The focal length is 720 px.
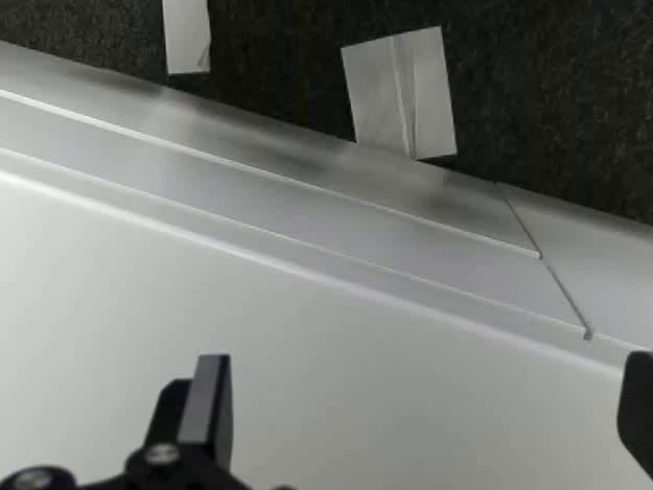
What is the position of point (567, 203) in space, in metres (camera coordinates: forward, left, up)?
(0.993, -0.324, 0.055)

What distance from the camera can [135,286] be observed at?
373mm

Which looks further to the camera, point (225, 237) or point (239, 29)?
point (239, 29)

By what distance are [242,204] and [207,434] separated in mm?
331

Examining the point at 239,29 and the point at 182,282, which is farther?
the point at 239,29

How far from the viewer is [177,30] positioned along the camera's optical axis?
1.045 metres

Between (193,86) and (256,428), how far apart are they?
758mm

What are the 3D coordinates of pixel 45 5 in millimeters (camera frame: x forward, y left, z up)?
(1067, 420, 356)

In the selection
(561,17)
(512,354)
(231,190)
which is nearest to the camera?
(512,354)

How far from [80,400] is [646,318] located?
0.344 metres

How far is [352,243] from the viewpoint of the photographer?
16.82 inches

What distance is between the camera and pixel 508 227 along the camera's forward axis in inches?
25.66

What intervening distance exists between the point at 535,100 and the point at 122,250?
0.763m

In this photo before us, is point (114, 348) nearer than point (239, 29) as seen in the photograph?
Yes

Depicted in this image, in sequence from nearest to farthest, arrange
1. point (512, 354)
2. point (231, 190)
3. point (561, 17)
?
point (512, 354) → point (231, 190) → point (561, 17)

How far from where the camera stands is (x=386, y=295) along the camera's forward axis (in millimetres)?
363

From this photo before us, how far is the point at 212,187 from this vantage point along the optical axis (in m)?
0.466

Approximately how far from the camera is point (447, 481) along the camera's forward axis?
372 millimetres

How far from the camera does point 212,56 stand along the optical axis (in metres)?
1.032

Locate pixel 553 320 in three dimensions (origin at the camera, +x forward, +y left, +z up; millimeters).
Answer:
(393, -122, -41)

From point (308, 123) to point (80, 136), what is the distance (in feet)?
1.819

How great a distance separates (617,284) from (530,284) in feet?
0.364

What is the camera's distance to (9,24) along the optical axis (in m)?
1.079
